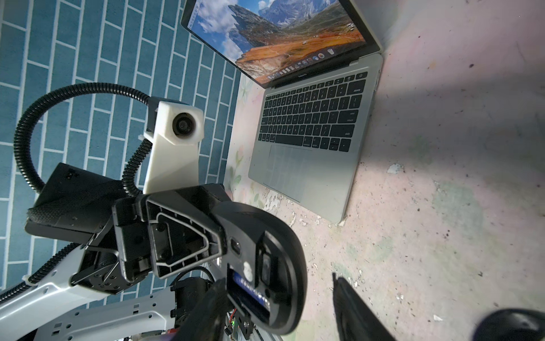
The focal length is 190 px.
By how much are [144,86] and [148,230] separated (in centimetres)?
57.4

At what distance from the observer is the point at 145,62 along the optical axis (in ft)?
1.823

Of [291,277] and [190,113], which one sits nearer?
[291,277]

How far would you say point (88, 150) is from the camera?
0.518m

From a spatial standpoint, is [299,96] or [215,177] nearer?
[299,96]

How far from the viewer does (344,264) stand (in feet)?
0.844

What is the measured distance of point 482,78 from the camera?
167 millimetres

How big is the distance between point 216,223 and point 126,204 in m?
0.088

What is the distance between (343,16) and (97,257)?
38.8 centimetres

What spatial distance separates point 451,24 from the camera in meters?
0.189

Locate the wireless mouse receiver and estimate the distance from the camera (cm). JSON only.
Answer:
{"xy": [266, 266], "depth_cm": 9.8}

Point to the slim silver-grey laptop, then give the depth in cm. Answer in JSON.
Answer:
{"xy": [309, 177], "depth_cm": 31.7}

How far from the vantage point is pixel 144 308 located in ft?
1.209

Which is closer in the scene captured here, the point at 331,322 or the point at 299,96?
the point at 331,322

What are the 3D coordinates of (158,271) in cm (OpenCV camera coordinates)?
(-9.4, 7.1, 15.3)

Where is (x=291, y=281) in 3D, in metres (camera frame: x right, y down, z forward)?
(0.008, 0.048, 0.094)

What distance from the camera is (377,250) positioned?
0.224m

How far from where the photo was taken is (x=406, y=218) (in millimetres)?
204

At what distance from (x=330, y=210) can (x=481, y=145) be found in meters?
0.164
